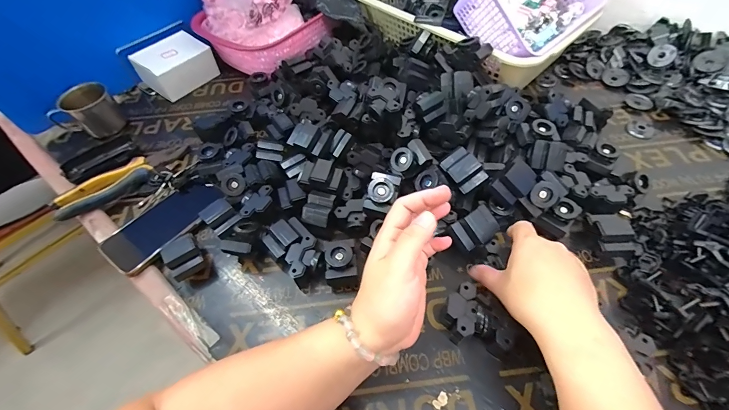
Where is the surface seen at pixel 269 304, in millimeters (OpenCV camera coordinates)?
(-116, 122, 398)

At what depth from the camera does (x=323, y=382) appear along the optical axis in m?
0.269

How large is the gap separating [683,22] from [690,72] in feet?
0.306

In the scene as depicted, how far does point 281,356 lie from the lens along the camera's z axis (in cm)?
28.4

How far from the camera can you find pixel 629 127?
1.784ft

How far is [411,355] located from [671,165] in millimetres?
497

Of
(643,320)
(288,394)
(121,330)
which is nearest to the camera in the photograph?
(288,394)

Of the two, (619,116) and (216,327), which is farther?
(619,116)

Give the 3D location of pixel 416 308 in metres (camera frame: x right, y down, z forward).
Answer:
(0.042, 0.083, 0.261)

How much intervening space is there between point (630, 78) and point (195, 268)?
0.799 metres

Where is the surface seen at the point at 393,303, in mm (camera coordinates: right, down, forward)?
(22, 77, 253)

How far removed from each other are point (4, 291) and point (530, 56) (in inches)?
64.97

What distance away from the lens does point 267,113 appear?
0.545m

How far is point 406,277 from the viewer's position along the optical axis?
0.256 m

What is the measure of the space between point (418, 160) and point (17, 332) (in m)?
1.350

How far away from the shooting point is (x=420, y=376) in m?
0.347

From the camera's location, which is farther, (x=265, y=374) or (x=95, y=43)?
(x=95, y=43)

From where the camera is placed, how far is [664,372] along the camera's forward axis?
34.1cm

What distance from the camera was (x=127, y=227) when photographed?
452 mm

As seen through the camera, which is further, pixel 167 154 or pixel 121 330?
pixel 121 330

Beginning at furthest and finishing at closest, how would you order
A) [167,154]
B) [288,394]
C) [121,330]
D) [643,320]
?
[121,330] → [167,154] → [643,320] → [288,394]

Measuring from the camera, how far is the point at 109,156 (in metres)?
0.529

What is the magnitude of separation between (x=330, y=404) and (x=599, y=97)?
2.189 feet
